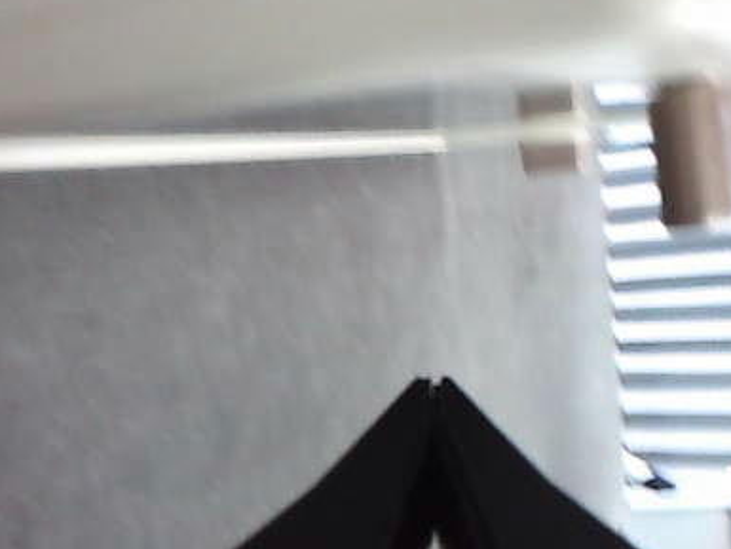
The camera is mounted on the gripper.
In terms of distance to the camera, between the spot at (293, 208) and the spot at (207, 71) the larger belongs to the spot at (293, 208).
The z-distance from the camera to the spot at (587, 37) is 84 mm.
The distance between the lens and the spot at (475, 308) is 513 mm.
